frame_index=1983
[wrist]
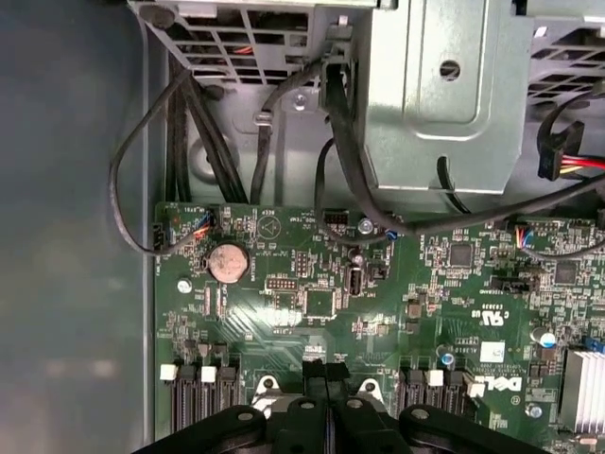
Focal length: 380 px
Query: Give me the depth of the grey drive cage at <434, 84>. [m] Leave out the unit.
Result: 0.110
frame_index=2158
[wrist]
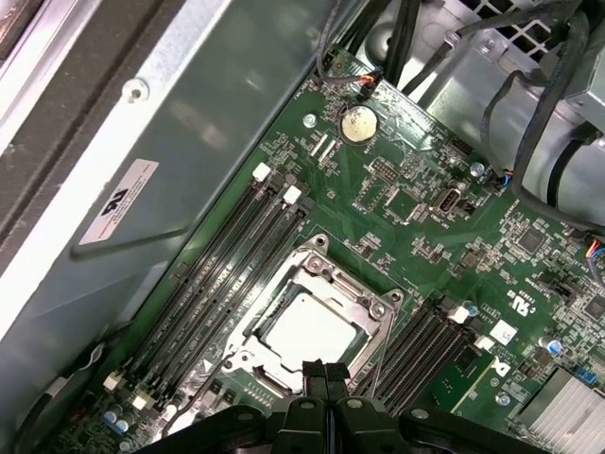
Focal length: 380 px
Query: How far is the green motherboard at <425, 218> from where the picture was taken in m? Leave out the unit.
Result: 0.219
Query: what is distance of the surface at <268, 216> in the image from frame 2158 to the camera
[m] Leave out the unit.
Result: 0.216
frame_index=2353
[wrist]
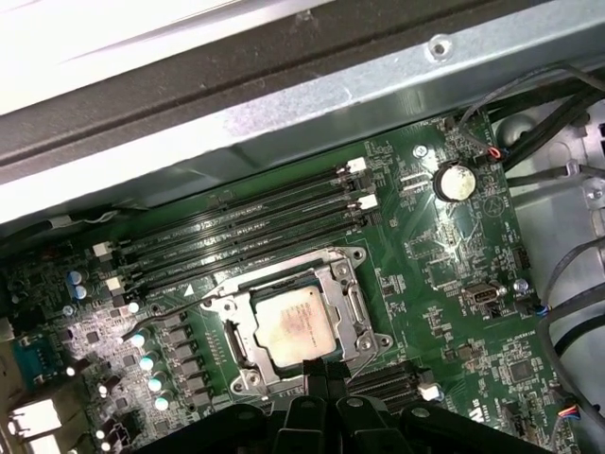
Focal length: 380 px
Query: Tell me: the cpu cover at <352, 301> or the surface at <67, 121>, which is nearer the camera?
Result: surface at <67, 121>
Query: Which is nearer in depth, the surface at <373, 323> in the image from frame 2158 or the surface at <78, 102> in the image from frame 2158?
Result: surface at <78, 102> in the image from frame 2158
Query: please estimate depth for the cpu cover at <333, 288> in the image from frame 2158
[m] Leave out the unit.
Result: 0.216
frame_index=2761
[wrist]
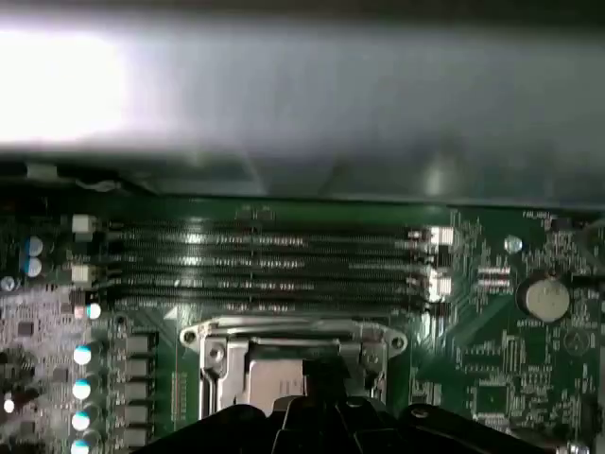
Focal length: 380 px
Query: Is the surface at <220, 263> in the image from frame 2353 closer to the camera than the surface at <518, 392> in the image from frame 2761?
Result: no
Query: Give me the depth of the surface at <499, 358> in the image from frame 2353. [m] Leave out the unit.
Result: 0.227
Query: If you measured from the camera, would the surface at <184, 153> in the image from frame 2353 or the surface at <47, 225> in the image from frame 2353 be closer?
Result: surface at <184, 153> in the image from frame 2353
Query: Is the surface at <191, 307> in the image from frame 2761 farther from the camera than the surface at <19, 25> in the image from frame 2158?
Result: no
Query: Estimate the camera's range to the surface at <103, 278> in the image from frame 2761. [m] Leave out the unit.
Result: 0.163
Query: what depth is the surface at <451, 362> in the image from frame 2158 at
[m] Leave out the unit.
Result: 0.219
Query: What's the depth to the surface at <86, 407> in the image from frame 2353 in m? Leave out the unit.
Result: 0.230
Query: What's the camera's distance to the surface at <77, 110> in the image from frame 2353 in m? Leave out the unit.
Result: 0.068
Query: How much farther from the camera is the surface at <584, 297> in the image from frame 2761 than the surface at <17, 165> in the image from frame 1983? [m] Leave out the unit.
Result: 0.071
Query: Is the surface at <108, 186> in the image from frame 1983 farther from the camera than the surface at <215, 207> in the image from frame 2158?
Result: no
